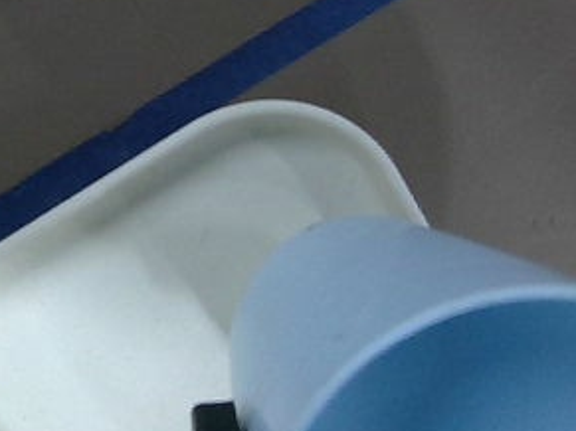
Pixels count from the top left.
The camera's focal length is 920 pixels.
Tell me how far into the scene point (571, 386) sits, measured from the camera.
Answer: 187 mm
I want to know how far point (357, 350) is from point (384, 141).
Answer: 102 mm
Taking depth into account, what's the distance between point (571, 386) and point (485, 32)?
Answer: 86 mm
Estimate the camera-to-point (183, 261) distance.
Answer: 221 mm
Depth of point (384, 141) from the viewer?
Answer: 228 mm
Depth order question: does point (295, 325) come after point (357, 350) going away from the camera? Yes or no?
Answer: yes
